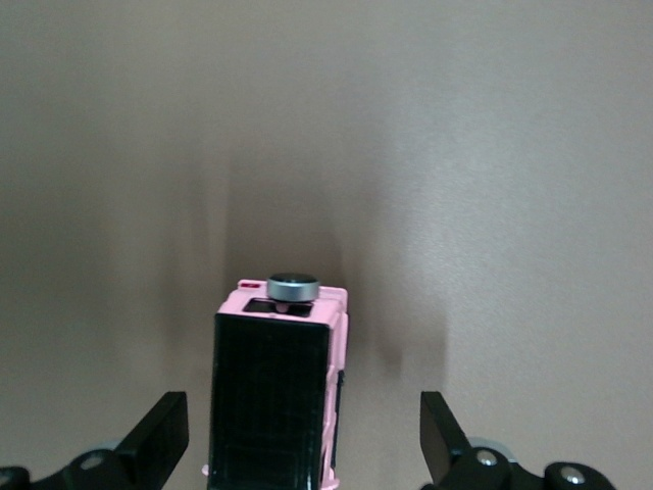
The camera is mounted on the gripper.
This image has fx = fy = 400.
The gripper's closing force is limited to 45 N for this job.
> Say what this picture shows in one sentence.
A pink and black device with a silver and black round part on top sits between two black gripper fingers against a plain greyish background.
> Range to the point at (x=210, y=267)? Answer in centimeters. Reply in plain English.
From the viewpoint of this photo, the point at (x=210, y=267) is 19.0cm away.
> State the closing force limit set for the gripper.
The closing force limit is 45 N.
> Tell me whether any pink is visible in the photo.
Yes, there is pink on the casing of the object between the gripper fingers.
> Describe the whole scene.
A pink device with a dark front panel and a round silver knob-like part on top stands between two black gripper fingers. The background is a plain, greyish surface with soft shadows and a faint sheen.
